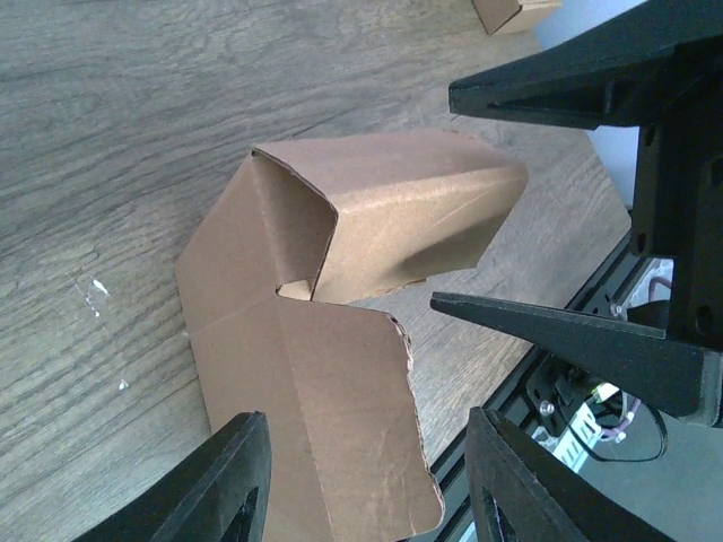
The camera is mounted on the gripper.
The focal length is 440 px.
Q: What is the distance between the camera and the spot at (x=463, y=409)? Round it.
A: About 41cm.
Q: Please determine whether the spot at (x=53, y=50) is closer to the camera than the spot at (x=373, y=364). Reply YES or NO.
A: NO.
Q: Is the spot at (x=232, y=324) or the spot at (x=71, y=155) the nearer one?
A: The spot at (x=232, y=324).
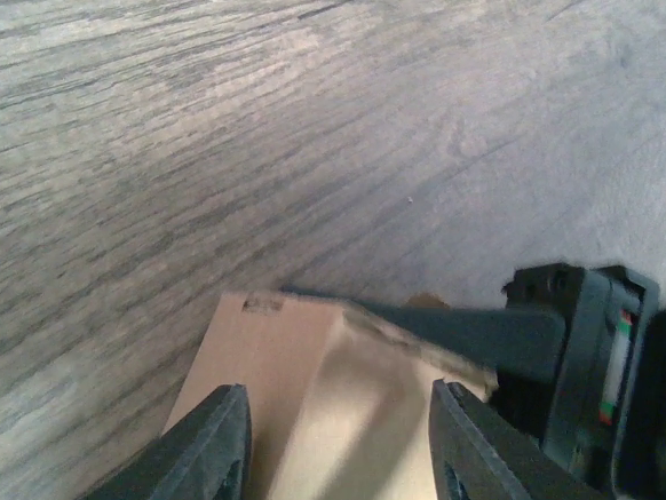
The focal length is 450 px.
Q: What is the distance between the camera and the spot at (x=220, y=118)? Round it.
A: About 19cm.
Q: Please determine whether the spot at (x=627, y=221) is closer to the camera than the spot at (x=222, y=280). Reply YES or NO.
A: NO.
Q: Is the spot at (x=657, y=158) or the spot at (x=119, y=445) the nearer one?
A: The spot at (x=119, y=445).
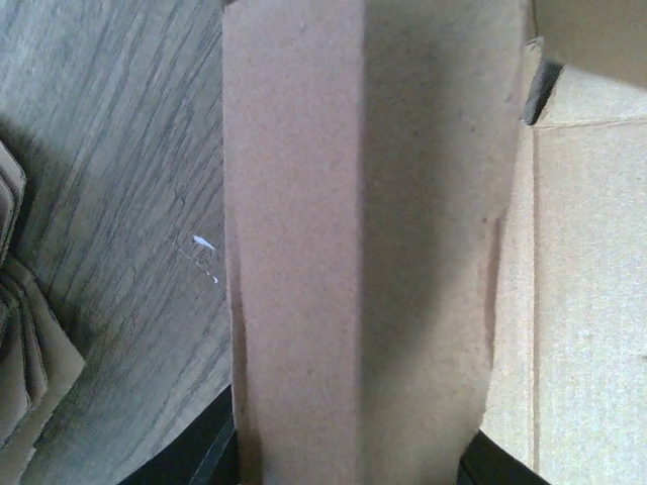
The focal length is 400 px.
Q: What is the distance between the camera and the spot at (x=79, y=322)? Round it.
A: About 21cm.
Q: Please determine whether the spot at (x=543, y=217) is closer to the camera than the spot at (x=218, y=303). Reply YES or NO.
A: YES.
Q: Is the spot at (x=582, y=118) or the spot at (x=123, y=268) the nearer one?
A: The spot at (x=582, y=118).
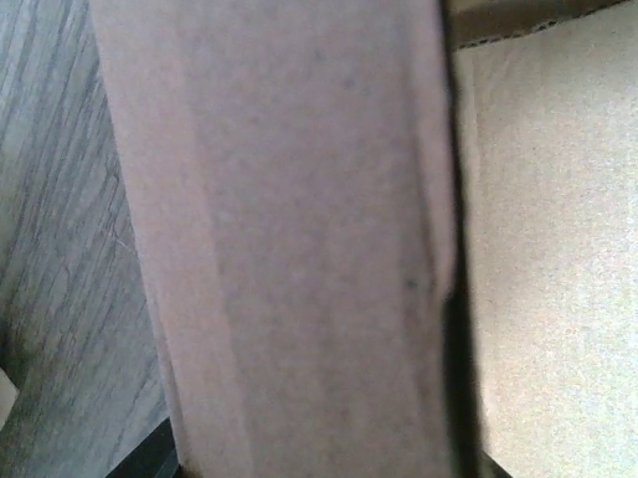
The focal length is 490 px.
Q: What is the distance between the camera and the spot at (x=32, y=345)? Round it.
A: About 20cm.
